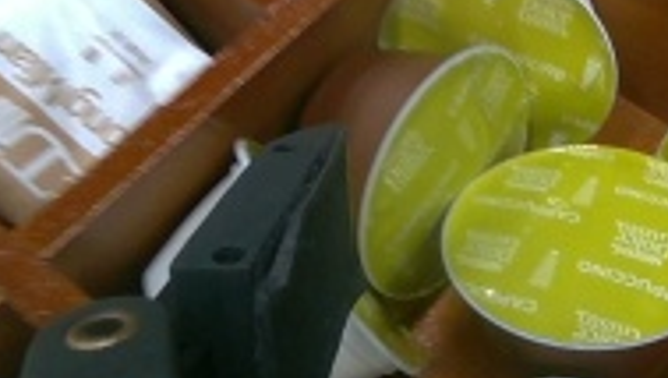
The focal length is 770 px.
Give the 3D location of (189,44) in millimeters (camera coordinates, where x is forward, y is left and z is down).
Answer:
(163, 29, -30)

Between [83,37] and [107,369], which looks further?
[83,37]

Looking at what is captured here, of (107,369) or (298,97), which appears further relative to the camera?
(298,97)

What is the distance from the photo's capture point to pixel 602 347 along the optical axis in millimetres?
119

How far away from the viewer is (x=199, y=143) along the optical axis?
0.454 ft

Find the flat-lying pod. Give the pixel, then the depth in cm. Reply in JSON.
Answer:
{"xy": [588, 245], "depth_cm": 13.3}

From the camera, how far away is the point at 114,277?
0.457ft

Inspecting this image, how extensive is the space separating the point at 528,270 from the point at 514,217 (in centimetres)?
1.4

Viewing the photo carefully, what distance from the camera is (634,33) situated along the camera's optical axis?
171 millimetres

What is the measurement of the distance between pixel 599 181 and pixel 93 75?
101 mm

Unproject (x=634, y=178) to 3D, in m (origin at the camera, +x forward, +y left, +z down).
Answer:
(0.144, -0.059, -0.002)

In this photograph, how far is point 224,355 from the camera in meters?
0.074

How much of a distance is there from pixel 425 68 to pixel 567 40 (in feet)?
0.105

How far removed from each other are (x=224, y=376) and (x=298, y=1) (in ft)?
0.292

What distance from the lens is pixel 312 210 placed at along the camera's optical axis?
8.4 cm

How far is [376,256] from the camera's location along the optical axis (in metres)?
0.140

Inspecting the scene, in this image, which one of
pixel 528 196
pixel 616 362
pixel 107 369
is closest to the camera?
pixel 107 369

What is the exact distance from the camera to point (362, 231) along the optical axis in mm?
135
